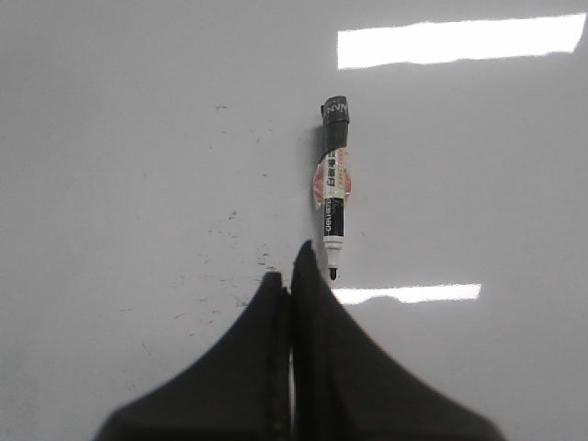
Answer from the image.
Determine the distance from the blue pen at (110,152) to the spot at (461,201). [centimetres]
no blue pen visible
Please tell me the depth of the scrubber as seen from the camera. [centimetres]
not in this picture
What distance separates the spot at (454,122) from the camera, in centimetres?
36.6 centimeters
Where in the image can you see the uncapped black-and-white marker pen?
(333,179)
